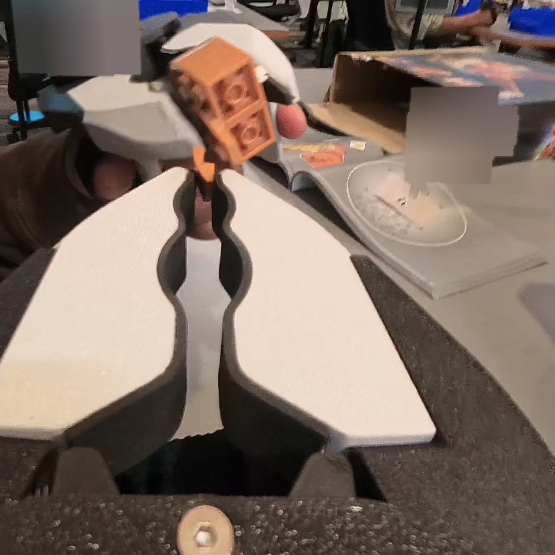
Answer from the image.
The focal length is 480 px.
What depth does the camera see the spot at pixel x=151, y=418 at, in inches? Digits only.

2.9

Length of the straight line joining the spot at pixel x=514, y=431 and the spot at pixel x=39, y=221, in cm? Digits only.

30.1

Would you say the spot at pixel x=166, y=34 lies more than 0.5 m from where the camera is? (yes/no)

no

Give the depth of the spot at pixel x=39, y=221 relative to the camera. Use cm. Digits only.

29.8

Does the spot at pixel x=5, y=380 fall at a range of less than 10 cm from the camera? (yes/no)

yes

